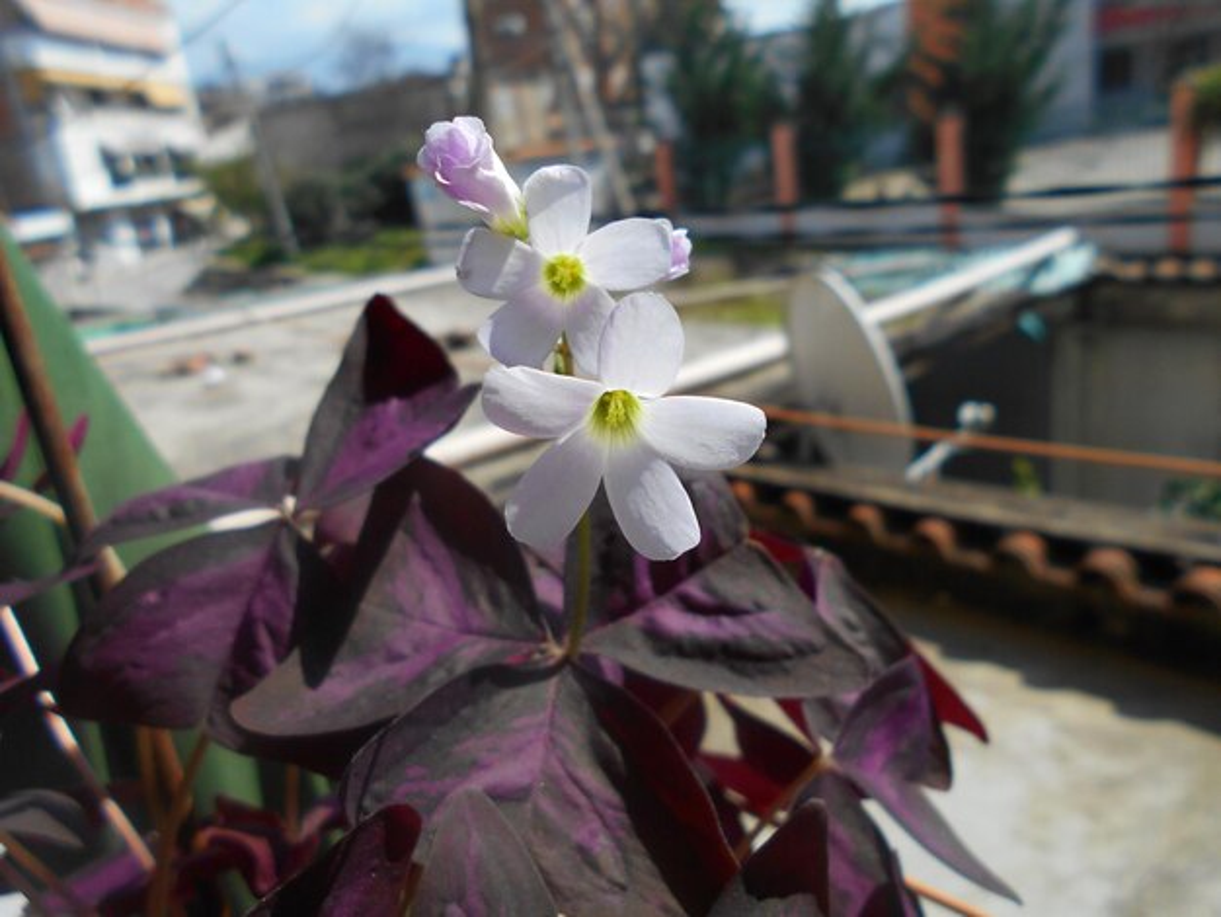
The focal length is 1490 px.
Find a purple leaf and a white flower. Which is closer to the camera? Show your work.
Purple leaf: pixel (412, 617), depth ≈ 19.3 cm
White flower: pixel (619, 436), depth ≈ 15.8 cm
Depths: 15.8 < 19.3
Answer: white flower
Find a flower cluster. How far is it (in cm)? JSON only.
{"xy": [586, 348], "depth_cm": 15.9}
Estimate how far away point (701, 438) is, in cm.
15.5
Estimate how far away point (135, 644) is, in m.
0.20
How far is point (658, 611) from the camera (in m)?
0.19
